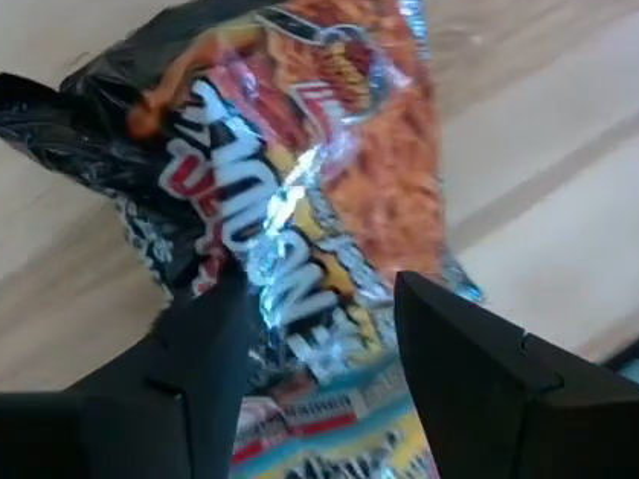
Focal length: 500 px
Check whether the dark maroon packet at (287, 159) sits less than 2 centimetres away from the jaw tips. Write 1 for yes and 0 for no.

0

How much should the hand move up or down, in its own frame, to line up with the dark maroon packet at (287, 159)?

2.9 centimetres up

